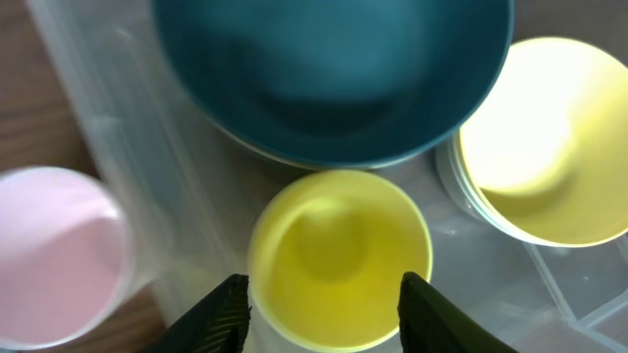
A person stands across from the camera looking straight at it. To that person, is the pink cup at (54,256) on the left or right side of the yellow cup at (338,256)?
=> Right
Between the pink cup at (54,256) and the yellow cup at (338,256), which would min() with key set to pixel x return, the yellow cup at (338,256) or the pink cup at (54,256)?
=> The pink cup
